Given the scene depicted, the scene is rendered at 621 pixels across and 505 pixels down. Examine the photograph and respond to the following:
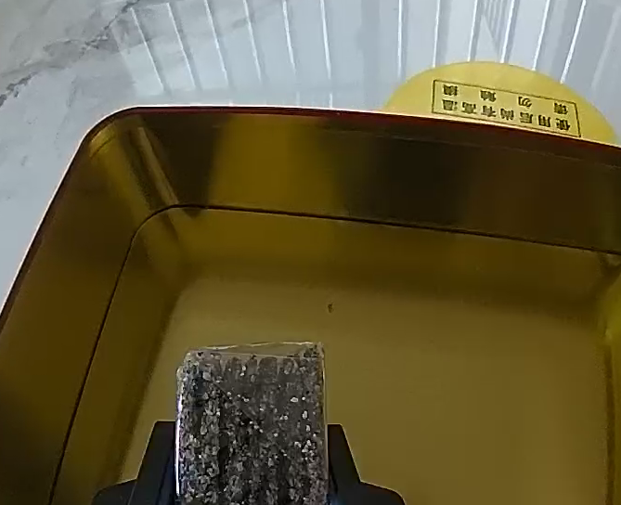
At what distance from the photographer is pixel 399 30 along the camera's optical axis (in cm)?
23.4

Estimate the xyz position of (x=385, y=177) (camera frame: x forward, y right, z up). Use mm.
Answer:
(154, 21, 20)

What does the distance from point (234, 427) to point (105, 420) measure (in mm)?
75

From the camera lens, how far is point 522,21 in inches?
9.30

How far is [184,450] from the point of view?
0.091 m

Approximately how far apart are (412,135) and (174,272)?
84 mm

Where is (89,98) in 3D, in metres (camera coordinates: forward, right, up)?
(0.227, -0.093, 0.068)

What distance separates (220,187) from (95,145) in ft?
0.128

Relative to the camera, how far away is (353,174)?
155mm

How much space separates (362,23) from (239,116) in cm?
12.3

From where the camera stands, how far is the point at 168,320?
168mm

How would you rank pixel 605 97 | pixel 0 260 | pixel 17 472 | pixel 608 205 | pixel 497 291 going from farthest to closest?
pixel 605 97 → pixel 0 260 → pixel 497 291 → pixel 608 205 → pixel 17 472

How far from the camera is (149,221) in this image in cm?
17.1

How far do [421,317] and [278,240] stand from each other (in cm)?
4.9

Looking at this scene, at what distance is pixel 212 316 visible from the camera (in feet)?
0.552

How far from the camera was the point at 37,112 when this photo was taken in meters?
0.226

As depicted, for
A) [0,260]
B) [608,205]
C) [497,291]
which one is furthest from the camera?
[0,260]

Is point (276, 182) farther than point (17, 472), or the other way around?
point (276, 182)

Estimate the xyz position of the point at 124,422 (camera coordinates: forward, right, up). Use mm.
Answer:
(152, -53, -49)

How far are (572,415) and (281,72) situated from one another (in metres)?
0.165

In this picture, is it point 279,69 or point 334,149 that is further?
point 279,69

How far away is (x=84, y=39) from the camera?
0.828ft

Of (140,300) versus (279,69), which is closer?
(140,300)
